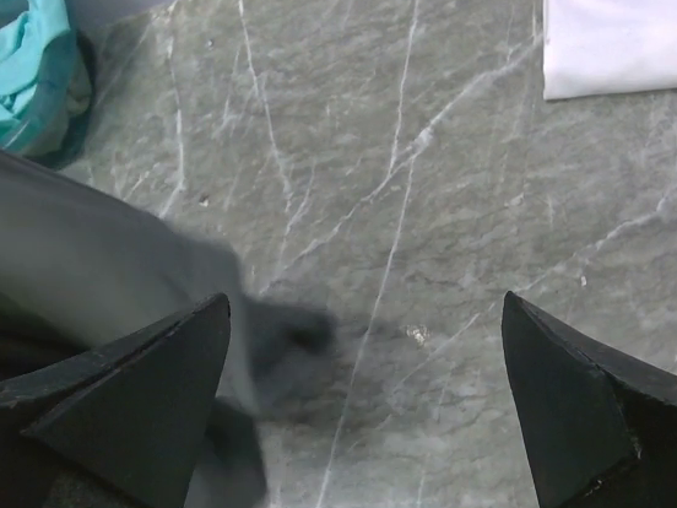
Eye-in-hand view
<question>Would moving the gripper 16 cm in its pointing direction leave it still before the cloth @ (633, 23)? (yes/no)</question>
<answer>Yes</answer>
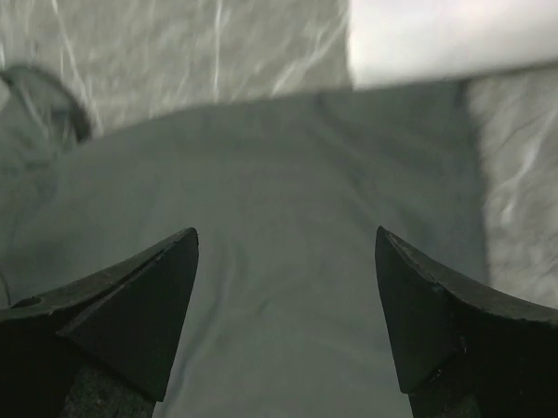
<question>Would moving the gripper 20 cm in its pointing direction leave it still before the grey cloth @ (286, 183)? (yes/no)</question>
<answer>No</answer>
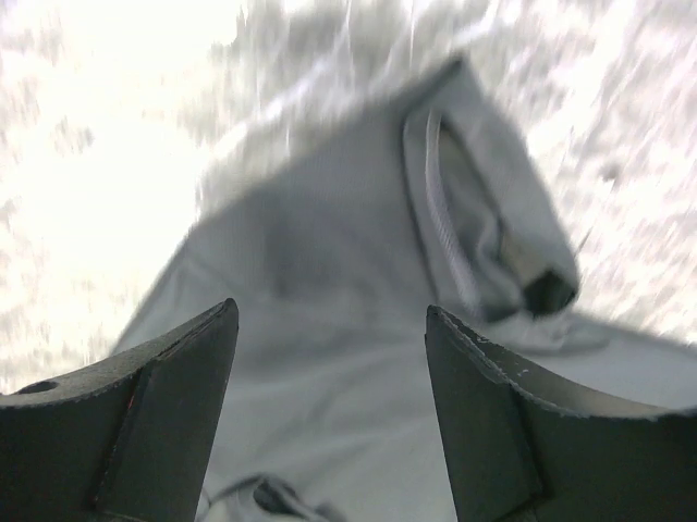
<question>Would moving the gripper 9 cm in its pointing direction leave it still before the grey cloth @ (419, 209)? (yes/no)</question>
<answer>No</answer>
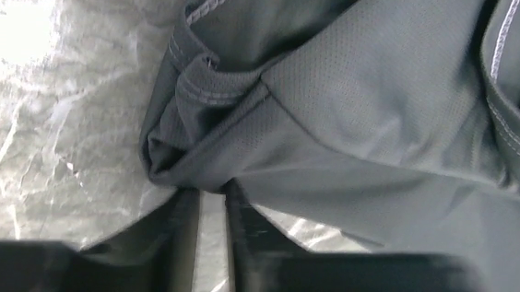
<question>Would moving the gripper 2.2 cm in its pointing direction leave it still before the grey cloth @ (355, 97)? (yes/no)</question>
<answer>No</answer>
